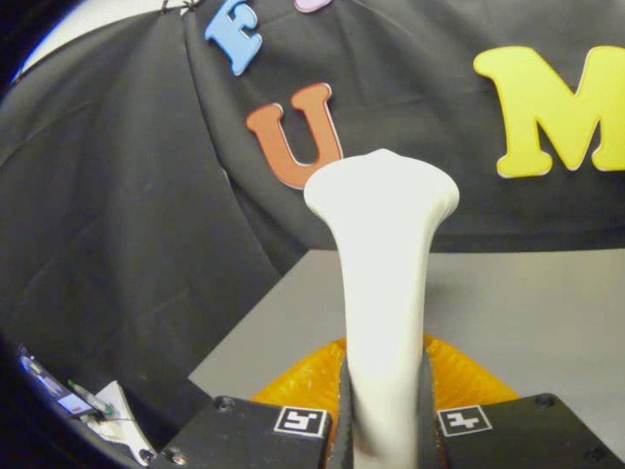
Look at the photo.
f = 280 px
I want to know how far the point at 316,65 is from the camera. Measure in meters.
Estimated at 0.535 m.
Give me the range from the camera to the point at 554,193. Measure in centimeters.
Close to 40.9 cm.
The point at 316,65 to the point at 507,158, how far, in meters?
They're about 0.493 m apart.
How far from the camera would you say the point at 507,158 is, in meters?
The point at 507,158 sits about 0.438 m away.
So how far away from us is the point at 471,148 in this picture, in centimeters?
47.1 cm from the camera.
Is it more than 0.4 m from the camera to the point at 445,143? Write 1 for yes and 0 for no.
1
